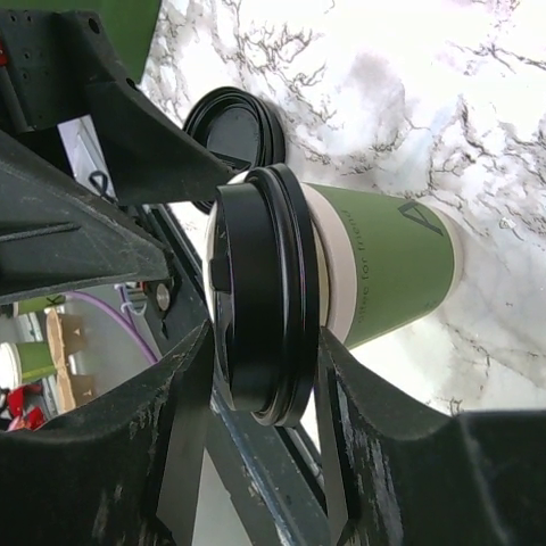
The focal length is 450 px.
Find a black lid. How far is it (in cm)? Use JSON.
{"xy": [263, 264], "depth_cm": 14.7}
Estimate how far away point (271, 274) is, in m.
0.145
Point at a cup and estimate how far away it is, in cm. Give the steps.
Location: (21, 363)
Endpoints: (15, 343), (28, 382)
Apparent size = sqrt((28 - 15)^2 + (382 - 343)^2) = 41 px
Physical size: about 7.9 cm
Distance from the camera = focal length * physical size / apparent size = 450 * 7.9 / 41 = 86.7 cm
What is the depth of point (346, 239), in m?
0.159
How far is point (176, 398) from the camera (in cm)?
9.2
